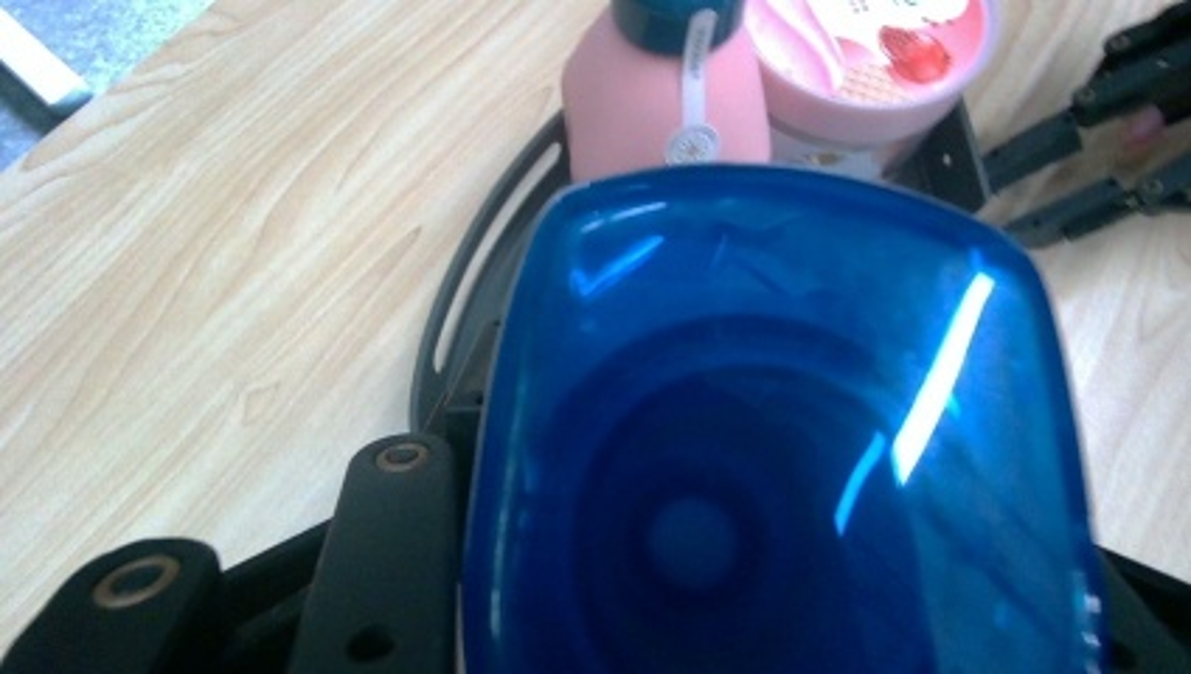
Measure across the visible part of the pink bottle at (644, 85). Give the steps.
Physical size ~ 6.5 cm
Endpoints: (562, 94), (761, 73)
Apparent size = sqrt((761 - 562)**2 + (94 - 73)**2) = 200 px
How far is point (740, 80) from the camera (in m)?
0.184
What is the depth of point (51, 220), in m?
0.292
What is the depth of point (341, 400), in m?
0.257
